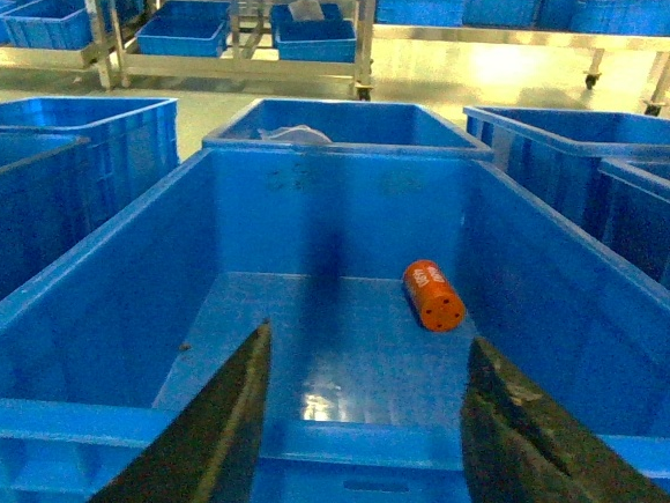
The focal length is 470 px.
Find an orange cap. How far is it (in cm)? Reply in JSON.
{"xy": [433, 295], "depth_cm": 45.8}
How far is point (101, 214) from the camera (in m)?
0.658
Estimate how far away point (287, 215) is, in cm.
54.8
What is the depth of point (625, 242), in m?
0.496
